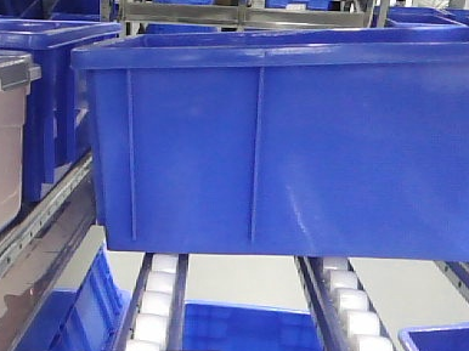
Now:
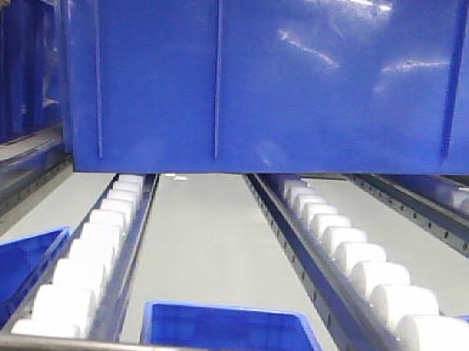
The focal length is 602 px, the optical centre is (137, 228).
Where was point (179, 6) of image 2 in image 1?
[216, 95]
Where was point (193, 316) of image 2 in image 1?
[226, 316]
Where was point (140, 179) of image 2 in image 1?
[174, 262]
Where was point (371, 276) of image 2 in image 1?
out of view
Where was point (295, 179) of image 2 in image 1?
[335, 255]
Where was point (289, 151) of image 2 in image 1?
[330, 235]
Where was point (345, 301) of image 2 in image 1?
out of view
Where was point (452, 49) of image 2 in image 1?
out of view
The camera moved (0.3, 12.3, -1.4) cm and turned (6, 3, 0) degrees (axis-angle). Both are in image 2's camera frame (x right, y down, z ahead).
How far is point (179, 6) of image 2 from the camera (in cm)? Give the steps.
Same point in image 1: (216, 95)
Lens distortion: small
Corrected for the turn = (216, 95) rotated by (-6, -3, 0) degrees = (183, 160)
Shift in y = 160 - 6 = 154 px
Pixels from centre = 160 - 228 = -68 px
Depth = (focal length * move down - pixels from centre * move ahead) / shift = (602 * 12.3 - (-68) * (-1.4)) / 154 = (7404.6 - 95.2) / 154 = 7309.4 / 154 = 47.5 cm
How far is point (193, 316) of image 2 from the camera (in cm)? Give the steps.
Same point in image 1: (226, 316)
Lens distortion: small
Corrected for the turn = (226, 316) rotated by (-6, -3, 0) degrees = (196, 381)
Shift in y = 381 - 316 = 65 px
Pixels from centre = 381 - 228 = 153 px
Depth = (focal length * move down - pixels from centre * move ahead) / shift = (602 * 12.3 - 153 * (-1.4)) / 65 = (7404.6 - (-214.2)) / 65 = 7618.8 / 65 = 117.2 cm
